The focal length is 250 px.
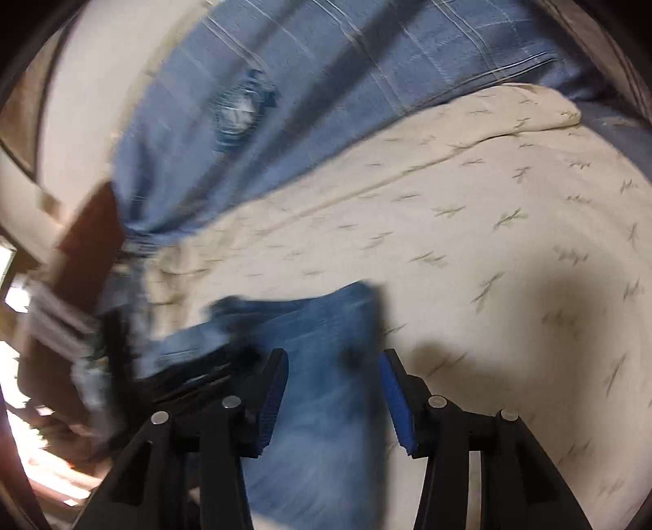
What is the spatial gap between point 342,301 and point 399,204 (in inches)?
4.47

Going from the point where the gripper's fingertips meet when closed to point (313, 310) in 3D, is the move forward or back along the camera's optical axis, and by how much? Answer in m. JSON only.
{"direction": "forward", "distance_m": 0.053}

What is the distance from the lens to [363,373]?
0.15m

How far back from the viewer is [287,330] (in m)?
0.19

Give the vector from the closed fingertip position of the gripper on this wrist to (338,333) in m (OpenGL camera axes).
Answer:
(0.004, 0.006, -0.032)

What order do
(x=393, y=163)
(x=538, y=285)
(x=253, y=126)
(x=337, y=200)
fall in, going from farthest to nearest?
(x=253, y=126)
(x=337, y=200)
(x=393, y=163)
(x=538, y=285)

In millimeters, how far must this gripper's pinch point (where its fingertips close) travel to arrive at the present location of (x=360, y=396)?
37

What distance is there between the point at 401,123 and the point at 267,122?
21.0 cm

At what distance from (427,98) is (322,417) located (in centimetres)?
36.7

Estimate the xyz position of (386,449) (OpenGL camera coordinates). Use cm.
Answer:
(3.5, -10.1, -13.0)

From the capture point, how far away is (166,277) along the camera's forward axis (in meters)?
0.46

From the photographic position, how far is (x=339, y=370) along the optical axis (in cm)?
15.3

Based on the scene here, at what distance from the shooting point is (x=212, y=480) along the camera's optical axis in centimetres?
4.4

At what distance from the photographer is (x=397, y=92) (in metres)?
0.26

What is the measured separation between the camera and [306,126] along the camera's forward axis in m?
0.33

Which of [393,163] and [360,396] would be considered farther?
[393,163]

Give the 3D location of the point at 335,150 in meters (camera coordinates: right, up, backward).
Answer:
(0.008, 0.202, -0.333)

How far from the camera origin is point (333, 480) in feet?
0.42

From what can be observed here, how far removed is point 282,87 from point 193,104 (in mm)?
206

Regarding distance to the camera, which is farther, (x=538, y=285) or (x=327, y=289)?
(x=327, y=289)

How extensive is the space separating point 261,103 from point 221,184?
18.0 cm

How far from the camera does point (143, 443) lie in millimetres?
51

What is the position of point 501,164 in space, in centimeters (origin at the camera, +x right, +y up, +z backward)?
(14.5, 10.3, -15.7)

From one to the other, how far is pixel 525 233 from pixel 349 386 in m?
0.15

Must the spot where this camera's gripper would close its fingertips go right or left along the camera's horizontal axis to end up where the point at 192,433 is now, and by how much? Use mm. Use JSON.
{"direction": "left", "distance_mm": 47}

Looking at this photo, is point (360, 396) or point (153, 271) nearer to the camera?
point (360, 396)

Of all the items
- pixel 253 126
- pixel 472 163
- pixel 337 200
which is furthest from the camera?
pixel 253 126
